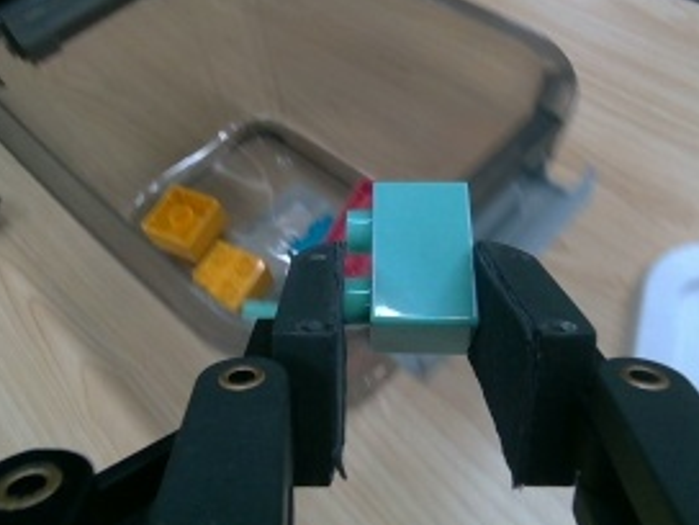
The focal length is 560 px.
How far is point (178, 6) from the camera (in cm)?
30.1
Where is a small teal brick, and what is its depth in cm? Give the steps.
Position in the image: (422, 317)
Edges: (373, 268), (471, 268)
Apparent size = 471 - 373 = 98 px
Physical size: about 1.7 cm
Distance from the camera = focal length * physical size / apparent size = 560 * 1.7 / 98 = 9.7 cm
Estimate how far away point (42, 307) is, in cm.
31.5
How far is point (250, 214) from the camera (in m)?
0.337
